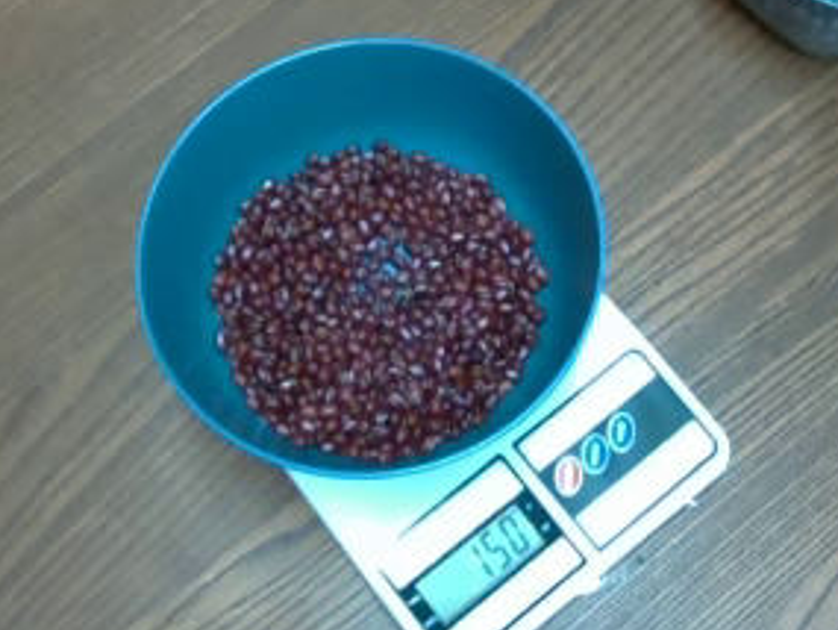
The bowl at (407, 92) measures 17 cm across.
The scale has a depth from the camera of 39 cm.
